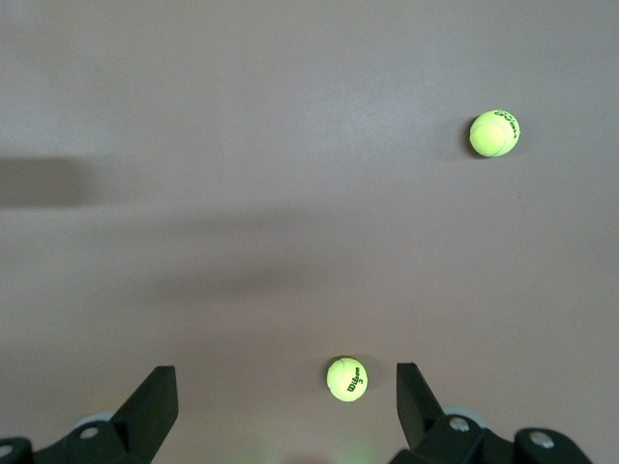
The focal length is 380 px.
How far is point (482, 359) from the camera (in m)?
0.649
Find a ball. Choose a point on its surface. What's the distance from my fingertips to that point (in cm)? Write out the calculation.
Where the fingertips would meet: at (287, 369), depth: about 16.4 cm
Ball: at (495, 130), depth: about 52.8 cm
Ahead = object depth - fingertip depth = 52.8 - 16.4 = 36.4 cm
Right of the fingertips: about 27.2 cm
Down from the fingertips: about -20.6 cm
Straight-line distance = sqrt(ahead^2 + right^2 + down^2) = sqrt(36.4^2 + 27.2^2 + (-20.6)^2) = 49.9 cm
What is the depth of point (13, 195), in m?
0.611
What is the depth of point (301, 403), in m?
0.672
